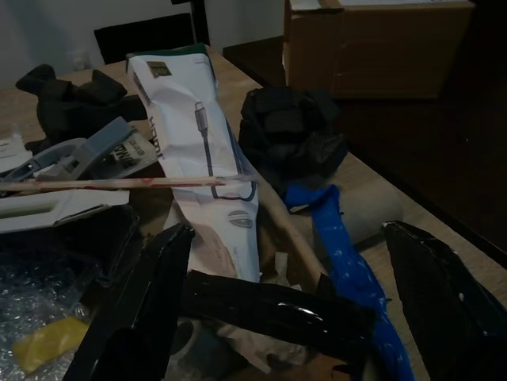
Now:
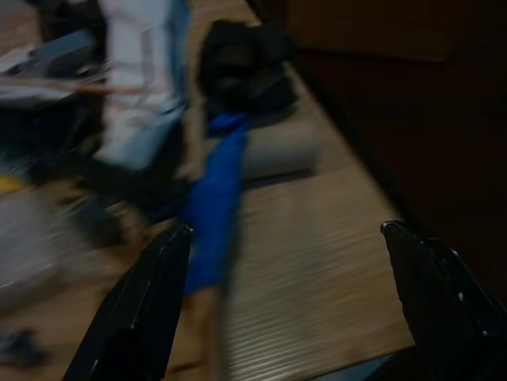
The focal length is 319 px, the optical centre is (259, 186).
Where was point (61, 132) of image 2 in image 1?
[105, 249]
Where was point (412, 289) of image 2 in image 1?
on the gripper
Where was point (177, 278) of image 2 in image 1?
on the gripper
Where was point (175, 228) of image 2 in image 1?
on the gripper
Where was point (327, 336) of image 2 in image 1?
out of view
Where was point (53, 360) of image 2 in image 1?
out of view
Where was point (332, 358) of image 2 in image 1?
out of view
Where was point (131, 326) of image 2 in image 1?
on the gripper
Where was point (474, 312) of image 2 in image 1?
on the gripper
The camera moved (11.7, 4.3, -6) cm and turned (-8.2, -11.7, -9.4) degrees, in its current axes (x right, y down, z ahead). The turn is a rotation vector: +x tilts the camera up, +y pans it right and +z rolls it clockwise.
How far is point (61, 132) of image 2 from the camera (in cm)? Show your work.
Same point in image 1: (105, 249)
Lens distortion: small
Corrected for the turn = (105, 249) rotated by (8.2, 11.7, 9.4) degrees = (176, 181)
Disparity in x = 176 - 61 = 115 px
Pixels from centre = 176 - 259 = -83 px
Depth = (focal length × move right - pixels from centre × move ahead) / disparity = (319 × 11.7 - (-83) × (-6)) / 115 = (3732.3 - 498) / 115 = 3234.3 / 115 = 28.1 cm
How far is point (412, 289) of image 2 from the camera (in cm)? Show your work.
Same point in image 1: it moves with the camera, so can't triangulate
Estimated depth ≈ 8.7 cm
